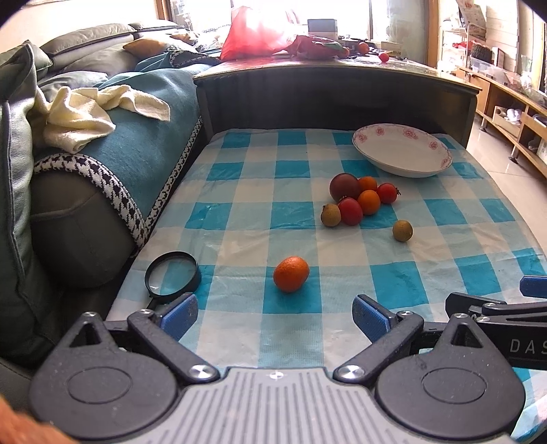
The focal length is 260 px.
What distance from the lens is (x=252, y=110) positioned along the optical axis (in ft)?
1.578

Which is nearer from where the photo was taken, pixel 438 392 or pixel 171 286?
pixel 438 392

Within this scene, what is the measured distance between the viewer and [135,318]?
0.271 feet

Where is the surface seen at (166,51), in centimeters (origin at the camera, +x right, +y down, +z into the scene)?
(-56.6, -96.3, 96.6)

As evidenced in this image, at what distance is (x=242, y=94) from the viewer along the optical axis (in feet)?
1.483

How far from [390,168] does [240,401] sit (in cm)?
37.4

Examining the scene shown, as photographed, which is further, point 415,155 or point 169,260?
point 415,155

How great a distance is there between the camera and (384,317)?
10.1 centimetres

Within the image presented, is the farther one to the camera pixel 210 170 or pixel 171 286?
pixel 210 170

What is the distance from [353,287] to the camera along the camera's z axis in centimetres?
24.5

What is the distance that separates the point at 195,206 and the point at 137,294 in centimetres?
15.5

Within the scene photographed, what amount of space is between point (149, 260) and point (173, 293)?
7.5 centimetres

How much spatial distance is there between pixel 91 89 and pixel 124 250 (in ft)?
0.778

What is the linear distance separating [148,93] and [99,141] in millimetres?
186

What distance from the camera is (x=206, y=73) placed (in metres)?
0.434

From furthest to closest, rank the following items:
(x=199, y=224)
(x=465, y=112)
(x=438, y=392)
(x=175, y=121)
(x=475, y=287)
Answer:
(x=465, y=112) > (x=175, y=121) > (x=199, y=224) > (x=475, y=287) > (x=438, y=392)

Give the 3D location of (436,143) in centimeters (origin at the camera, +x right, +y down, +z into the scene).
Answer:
(30.2, -17.5, 38.6)

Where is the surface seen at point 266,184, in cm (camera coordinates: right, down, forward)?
(-1.5, -8.0, 38.1)

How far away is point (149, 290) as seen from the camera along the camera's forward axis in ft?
0.758

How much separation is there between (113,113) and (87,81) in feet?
2.185

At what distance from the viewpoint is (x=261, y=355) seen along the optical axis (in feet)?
0.663

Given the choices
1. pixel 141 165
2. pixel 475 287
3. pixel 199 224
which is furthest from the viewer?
pixel 199 224

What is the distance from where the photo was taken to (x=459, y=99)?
402 millimetres
